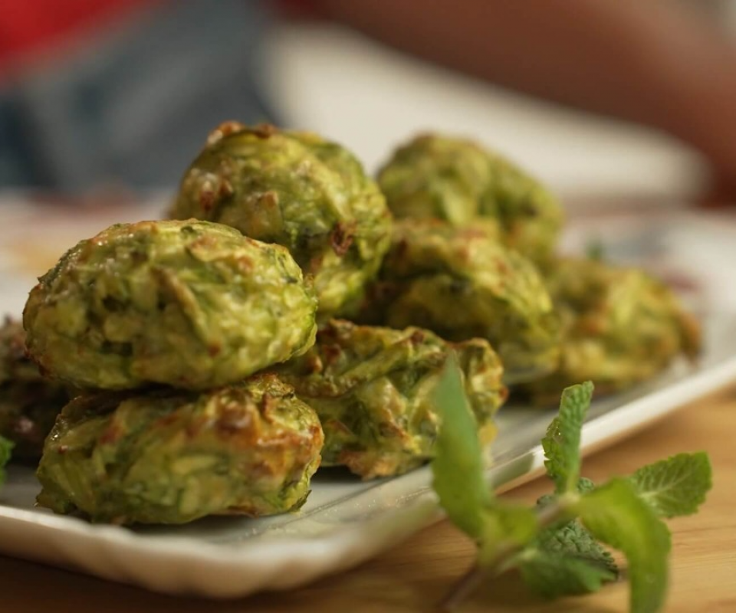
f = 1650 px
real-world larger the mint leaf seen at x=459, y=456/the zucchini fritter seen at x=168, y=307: the zucchini fritter
